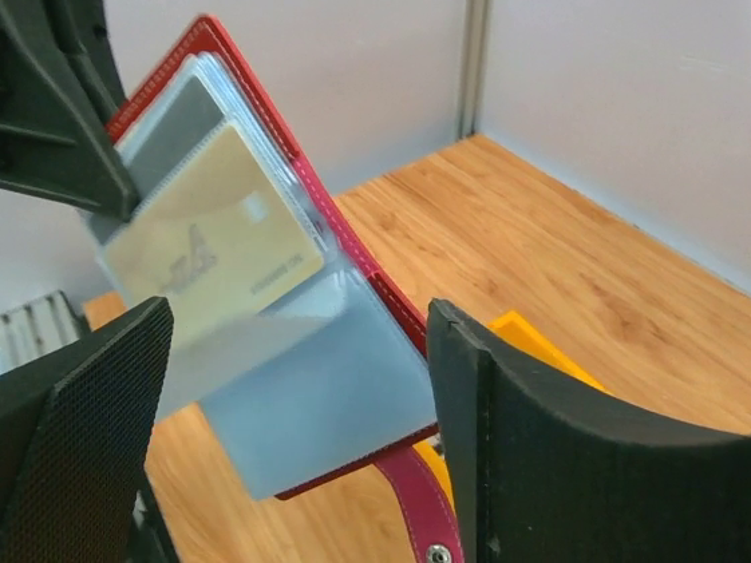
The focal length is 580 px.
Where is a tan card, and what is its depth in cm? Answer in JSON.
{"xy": [214, 249], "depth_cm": 19.5}
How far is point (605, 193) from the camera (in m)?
0.84
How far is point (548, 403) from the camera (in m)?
0.08
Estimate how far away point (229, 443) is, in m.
0.22
